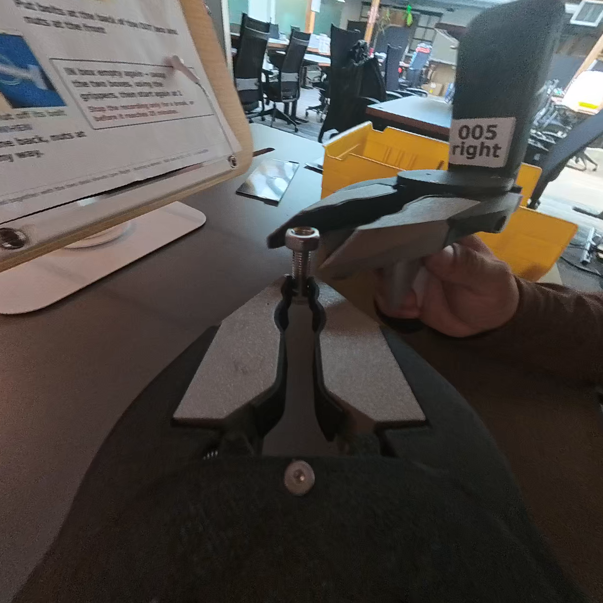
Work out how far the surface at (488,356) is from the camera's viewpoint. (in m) It's about 0.252 metres away.
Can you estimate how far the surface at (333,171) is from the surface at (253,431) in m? About 0.327 metres apart.
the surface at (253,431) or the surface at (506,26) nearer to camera The surface at (253,431) is the nearer one.
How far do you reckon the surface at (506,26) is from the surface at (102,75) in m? About 0.258 metres, straight-line.
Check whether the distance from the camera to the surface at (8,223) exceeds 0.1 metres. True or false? true
